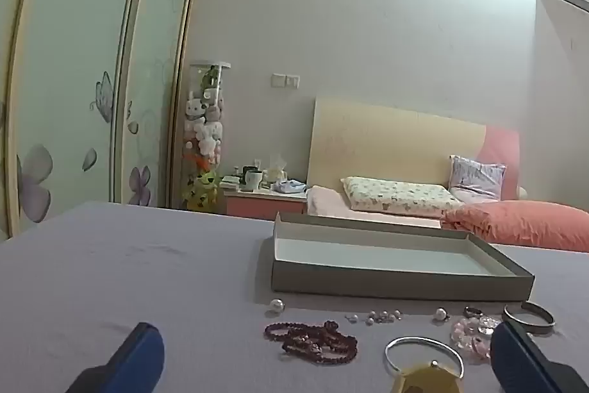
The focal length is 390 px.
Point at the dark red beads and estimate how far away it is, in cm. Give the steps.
Location: (312, 342)
Opposite edges: (278, 342), (357, 342)
Span in the image = 357 − 278 = 79 px
True span ≈ 6.8 cm
Distance from the camera = focal length × true span / span in the image = 390 × 6.8 / 79 = 33.6 cm
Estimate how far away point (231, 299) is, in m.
0.383
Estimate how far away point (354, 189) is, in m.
2.179
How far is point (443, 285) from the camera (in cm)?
43.3
